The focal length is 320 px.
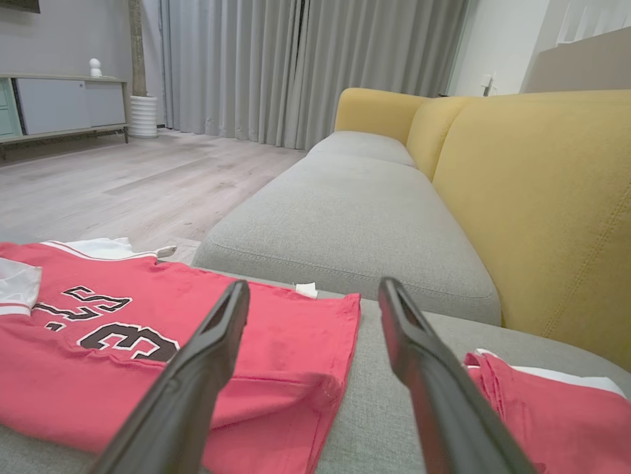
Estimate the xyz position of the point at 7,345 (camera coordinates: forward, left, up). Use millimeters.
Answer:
(223, 229, -80)

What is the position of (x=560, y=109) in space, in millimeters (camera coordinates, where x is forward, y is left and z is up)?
(624, -463, 241)

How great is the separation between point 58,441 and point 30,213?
62.41 inches

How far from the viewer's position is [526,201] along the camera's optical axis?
604 mm

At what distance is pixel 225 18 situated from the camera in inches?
133.86

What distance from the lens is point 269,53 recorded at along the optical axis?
11.317 feet

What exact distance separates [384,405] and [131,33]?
367.5cm

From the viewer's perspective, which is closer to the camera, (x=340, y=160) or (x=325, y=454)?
(x=325, y=454)

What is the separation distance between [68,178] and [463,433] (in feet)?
7.470

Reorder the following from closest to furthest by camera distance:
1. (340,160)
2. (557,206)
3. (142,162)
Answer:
(557,206)
(340,160)
(142,162)

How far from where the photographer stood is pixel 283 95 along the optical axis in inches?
140.27

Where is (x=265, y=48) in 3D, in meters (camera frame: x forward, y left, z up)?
(3.438, 0.511, 1.928)

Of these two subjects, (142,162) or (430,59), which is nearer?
(142,162)

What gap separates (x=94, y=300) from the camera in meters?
0.304

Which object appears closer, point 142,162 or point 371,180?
point 371,180

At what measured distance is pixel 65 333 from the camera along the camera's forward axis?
0.252 meters

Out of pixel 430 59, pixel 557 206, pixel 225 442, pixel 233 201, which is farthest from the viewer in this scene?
pixel 430 59

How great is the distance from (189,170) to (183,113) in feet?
6.089

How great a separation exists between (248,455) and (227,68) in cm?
398.2

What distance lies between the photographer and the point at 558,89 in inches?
48.39

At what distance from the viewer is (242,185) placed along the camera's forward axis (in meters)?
2.093

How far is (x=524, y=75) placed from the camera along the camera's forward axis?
1.505 meters

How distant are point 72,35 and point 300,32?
197.7cm
